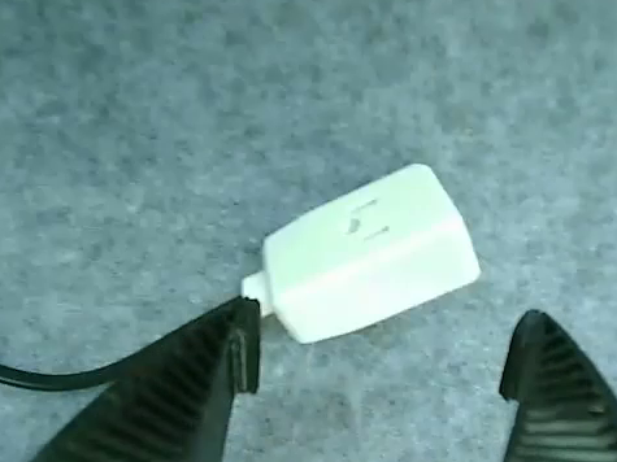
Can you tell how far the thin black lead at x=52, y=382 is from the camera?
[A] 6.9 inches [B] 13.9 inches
[A] 6.9 inches
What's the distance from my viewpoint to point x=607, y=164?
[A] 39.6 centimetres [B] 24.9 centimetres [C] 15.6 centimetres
[C] 15.6 centimetres
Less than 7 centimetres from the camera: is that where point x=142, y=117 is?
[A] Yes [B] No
[B] No
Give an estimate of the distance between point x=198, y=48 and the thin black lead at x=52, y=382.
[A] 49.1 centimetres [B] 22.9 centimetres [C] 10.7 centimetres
[C] 10.7 centimetres
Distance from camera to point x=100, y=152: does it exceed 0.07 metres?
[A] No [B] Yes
[B] Yes
